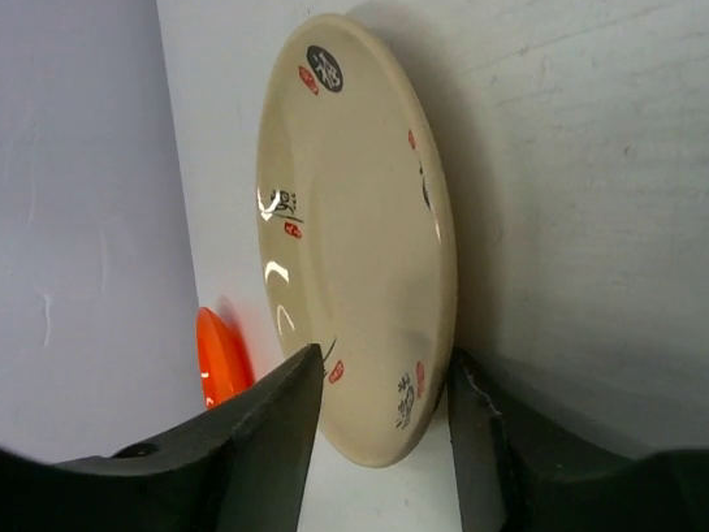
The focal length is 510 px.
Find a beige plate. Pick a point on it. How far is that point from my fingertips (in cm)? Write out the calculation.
Where the fingertips would meet: pixel (387, 361), depth ≈ 14.9 cm
Beige plate: pixel (354, 215), depth ≈ 17.2 cm
Ahead = object depth - fingertip depth = 17.2 - 14.9 = 2.3 cm
Right of the fingertips ≈ -1.2 cm
Down from the fingertips ≈ -4.7 cm
Total distance = sqrt(ahead^2 + right^2 + down^2) = sqrt(2.3^2 + (-1.2)^2 + (-4.7)^2) = 5.4 cm
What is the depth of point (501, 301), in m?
0.13
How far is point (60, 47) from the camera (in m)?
0.49
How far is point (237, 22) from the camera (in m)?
0.28
